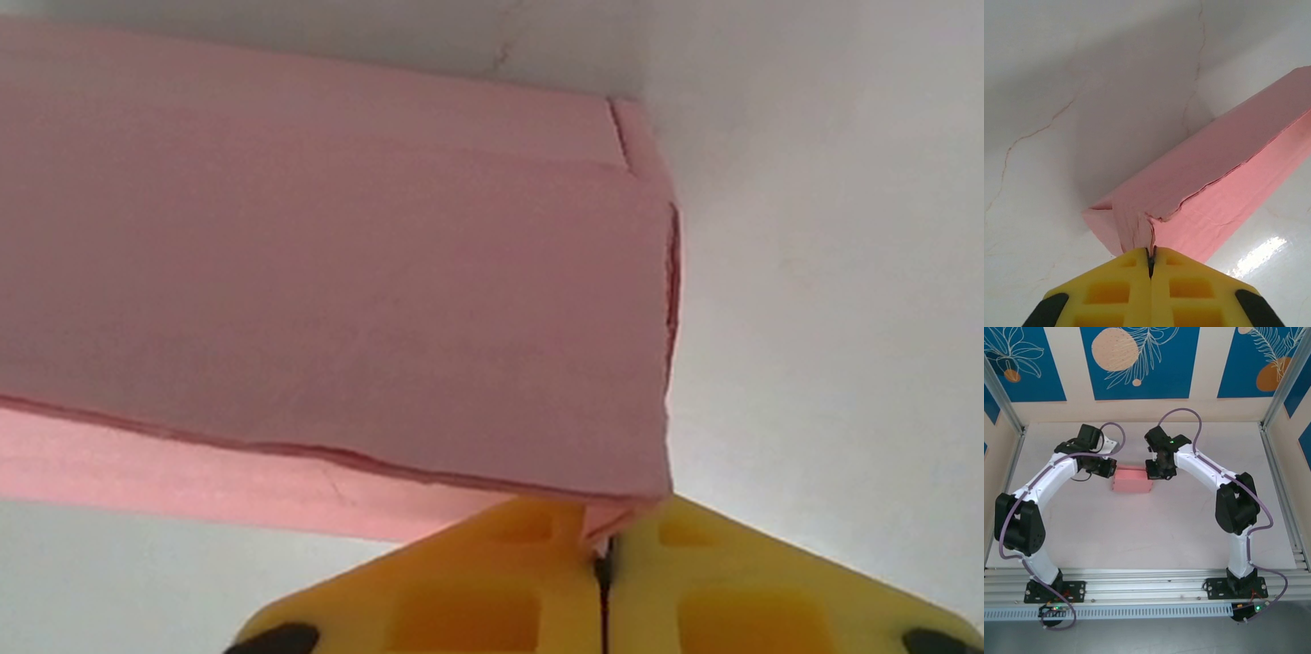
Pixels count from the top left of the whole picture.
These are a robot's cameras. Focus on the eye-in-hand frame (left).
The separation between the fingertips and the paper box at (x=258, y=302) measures 4 cm.
